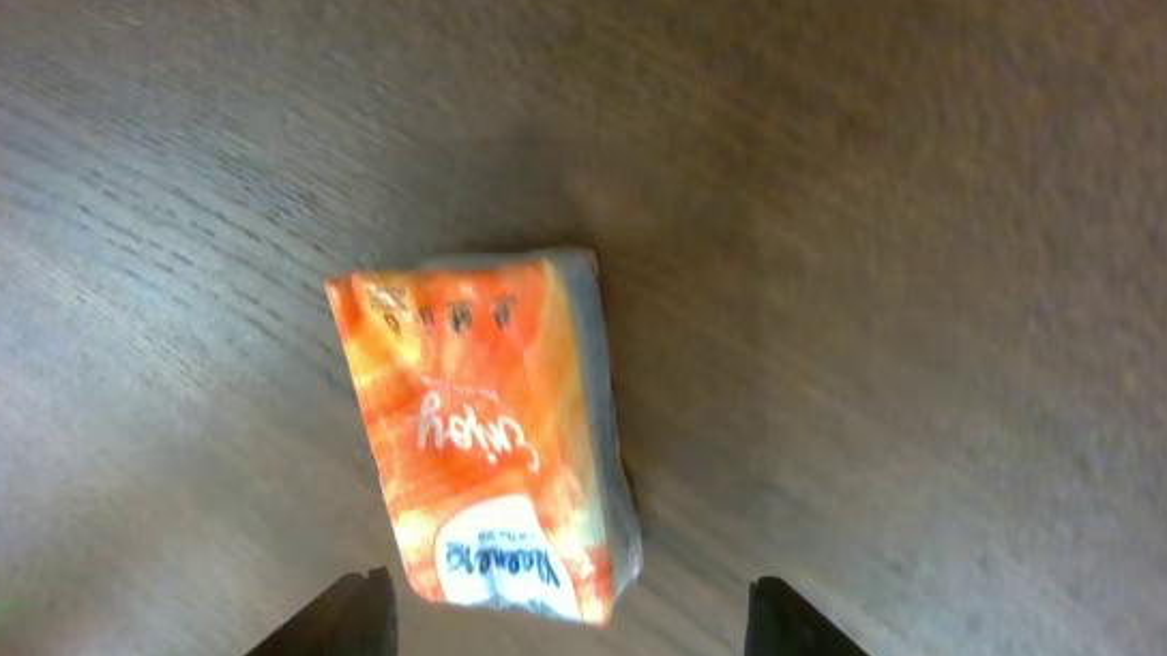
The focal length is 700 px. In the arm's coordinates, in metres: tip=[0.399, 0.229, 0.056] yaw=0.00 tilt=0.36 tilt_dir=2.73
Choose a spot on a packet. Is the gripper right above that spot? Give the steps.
Packet: at (475, 331)
Where the gripper would land: (647, 444)
Gap right in the picture ≈ -0.027 m
Gap up in the picture ≈ 0.029 m
Picture right, in the arm's axes = (cos(yaw), sin(yaw)) = (cos(0.00), sin(0.00)) = (1.000, 0.000)
Picture up, in the arm's axes = (-sin(yaw), cos(yaw)) = (0.000, 1.000)
Move = gap right × picture right + gap up × picture up = -0.027 × (1.000, 0.000) + 0.029 × (0.000, 1.000) = (-0.027, 0.029) m
New position = tip + move = (0.399, 0.229) + (-0.027, 0.029) = (0.372, 0.258) m
Length of the move = √((-0.027)² + 0.029²) = 0.040 m
Lined up (within 0.02 m)? 0.040 ≥ 0.02, so no
